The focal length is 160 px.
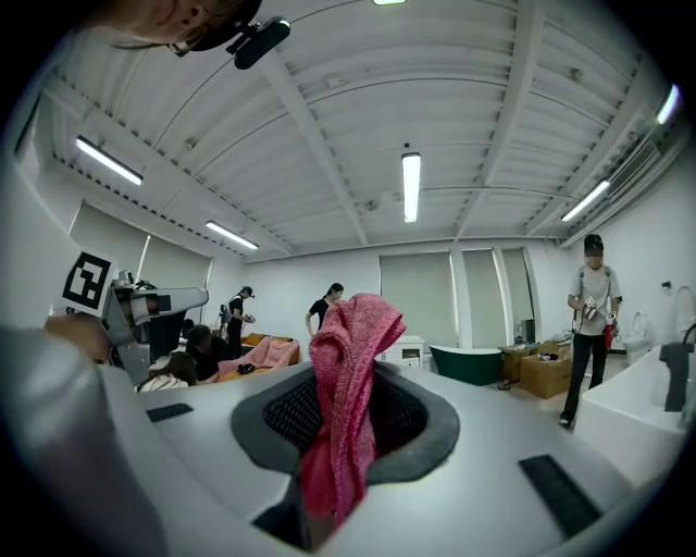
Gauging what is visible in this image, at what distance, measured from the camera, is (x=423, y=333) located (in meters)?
2.973

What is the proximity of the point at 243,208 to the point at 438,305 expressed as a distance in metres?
4.049

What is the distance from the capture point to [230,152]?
4.513 feet

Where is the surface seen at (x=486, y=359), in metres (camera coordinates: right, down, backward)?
(2.131, 1.222, -1.945)

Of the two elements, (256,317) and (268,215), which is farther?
(256,317)

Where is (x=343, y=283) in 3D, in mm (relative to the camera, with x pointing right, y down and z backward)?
(-124, 65, -3633)

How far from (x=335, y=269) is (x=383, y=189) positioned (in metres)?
2.081

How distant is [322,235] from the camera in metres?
3.449

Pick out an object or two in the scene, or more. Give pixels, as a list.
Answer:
- pink-red cloth (346, 359)

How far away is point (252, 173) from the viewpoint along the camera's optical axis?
1748 mm

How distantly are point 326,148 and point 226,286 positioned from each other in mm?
4393

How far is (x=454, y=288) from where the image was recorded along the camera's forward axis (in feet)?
9.789

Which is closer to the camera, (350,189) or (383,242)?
(350,189)

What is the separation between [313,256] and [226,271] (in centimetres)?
261.6

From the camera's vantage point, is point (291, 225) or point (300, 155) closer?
point (300, 155)

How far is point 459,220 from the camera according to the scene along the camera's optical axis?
2.587m

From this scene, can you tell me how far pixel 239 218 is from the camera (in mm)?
2521

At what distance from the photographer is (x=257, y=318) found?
4.025m
